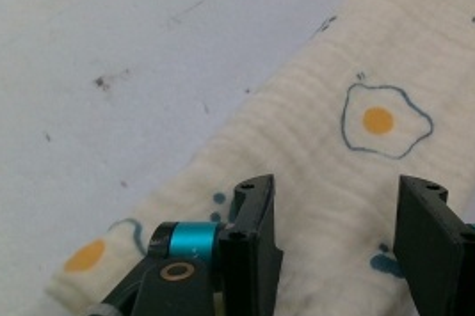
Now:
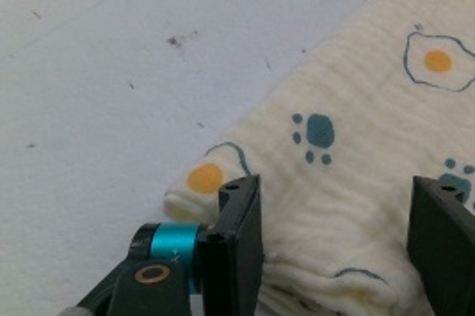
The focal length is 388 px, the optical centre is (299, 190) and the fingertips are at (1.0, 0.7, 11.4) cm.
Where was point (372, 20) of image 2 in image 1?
[311, 68]
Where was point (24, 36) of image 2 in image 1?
out of view
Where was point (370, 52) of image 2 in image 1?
[306, 110]
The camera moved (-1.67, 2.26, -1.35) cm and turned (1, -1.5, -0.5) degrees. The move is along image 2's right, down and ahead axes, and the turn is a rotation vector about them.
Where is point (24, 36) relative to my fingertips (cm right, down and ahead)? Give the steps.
Match in image 1: out of view, so can't triangulate
Depth ≈ 15.0 cm
Right of the camera ≈ -10.8 cm
Down from the camera ≈ -6.0 cm
From the fingertips = (right, down, depth) - fingertips = (-10.8, -6.0, 15.0) - (1.0, 0.7, 11.4) = (-11.8, -6.7, 3.6) cm
Would the fingertips close on that exact spot? no
